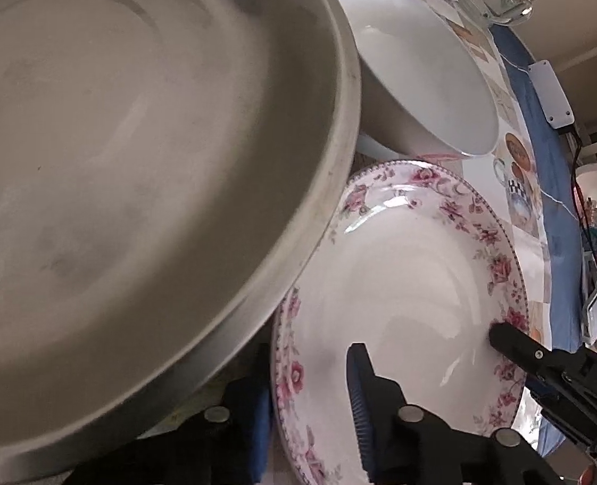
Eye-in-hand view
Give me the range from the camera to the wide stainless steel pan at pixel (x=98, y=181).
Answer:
8.7 cm or so.
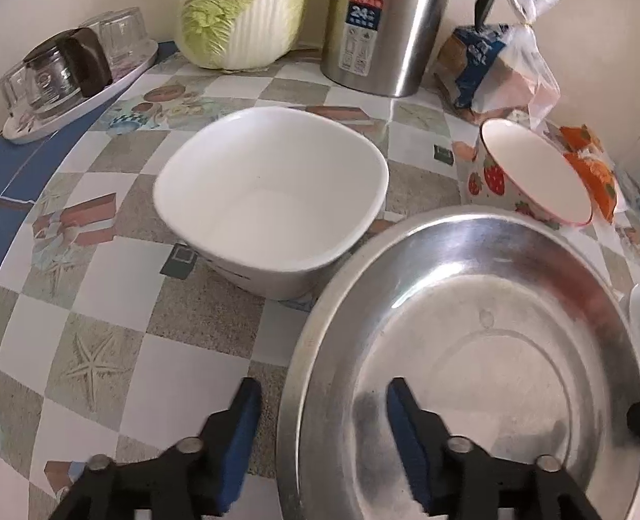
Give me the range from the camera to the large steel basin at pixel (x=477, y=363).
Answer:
14.4 cm or so.
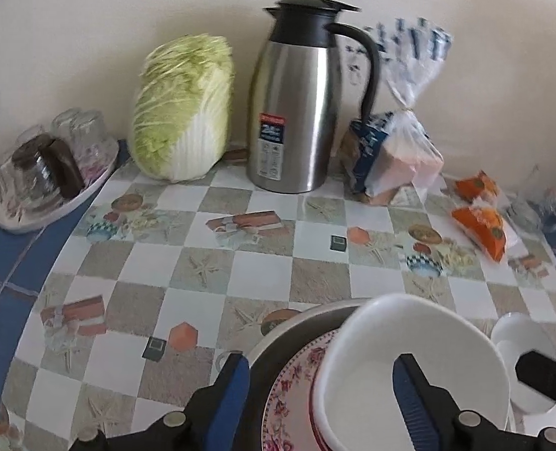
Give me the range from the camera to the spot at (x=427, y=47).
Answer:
29.8 cm or so.
